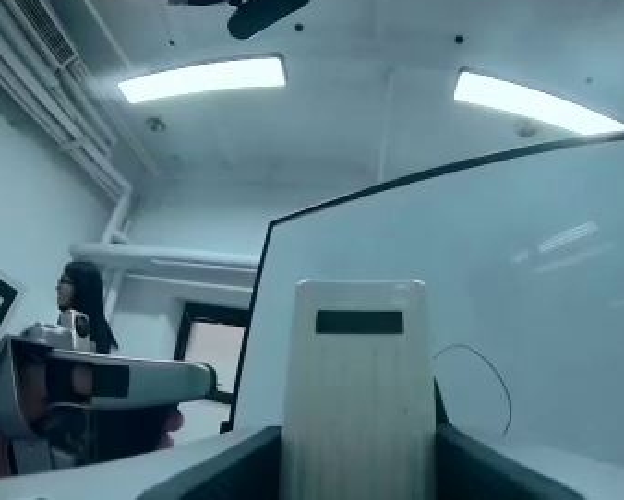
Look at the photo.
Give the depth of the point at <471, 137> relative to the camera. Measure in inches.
Looks like 80.1 in.
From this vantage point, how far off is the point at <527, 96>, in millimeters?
Estimated at 1215 mm.
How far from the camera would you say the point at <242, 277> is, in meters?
About 2.344 m from the camera.
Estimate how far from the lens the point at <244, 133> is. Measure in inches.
100.8 in.
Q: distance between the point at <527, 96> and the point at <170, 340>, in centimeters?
Straight line: 339.9 cm.
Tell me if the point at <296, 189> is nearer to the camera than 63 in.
no
